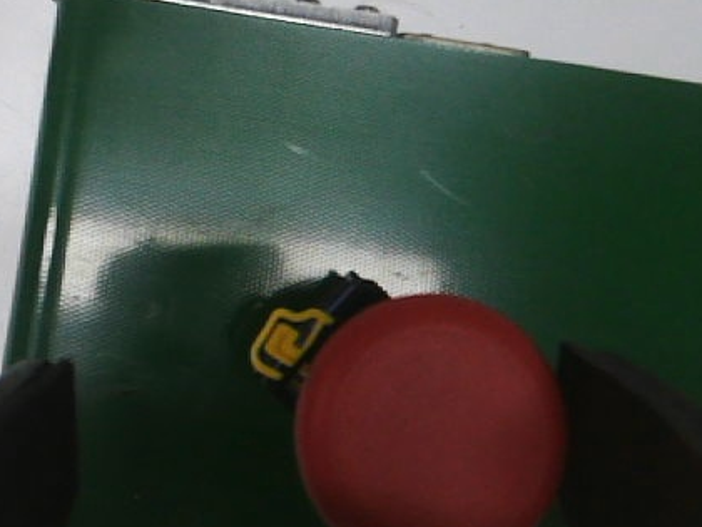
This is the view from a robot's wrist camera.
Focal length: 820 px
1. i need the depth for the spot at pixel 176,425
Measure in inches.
Maybe 7.2 in.
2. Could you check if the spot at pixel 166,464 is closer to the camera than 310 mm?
Yes
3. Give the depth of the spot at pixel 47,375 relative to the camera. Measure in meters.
The camera is 0.108 m from the spot at pixel 47,375.
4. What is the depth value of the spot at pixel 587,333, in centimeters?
Looks like 19.7 cm.
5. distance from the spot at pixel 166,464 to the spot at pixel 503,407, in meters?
Close to 0.097 m.
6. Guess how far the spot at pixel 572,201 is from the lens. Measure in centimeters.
Roughly 19.7 cm from the viewpoint.
